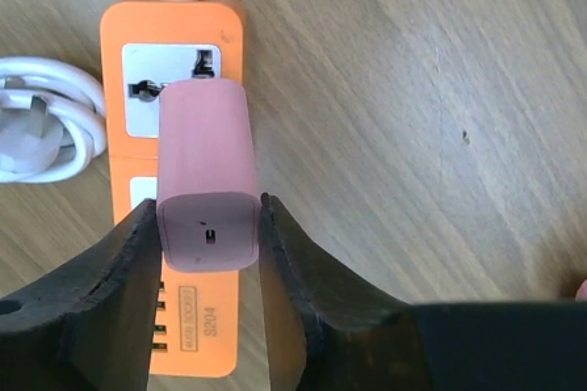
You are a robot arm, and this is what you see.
Which is at less depth: the orange power strip at 123,39 or the pink plug at 205,151?
Answer:
The pink plug.
More than 1.6 in wide: is that true of the pink plug at 205,151?
Answer:
Nope.
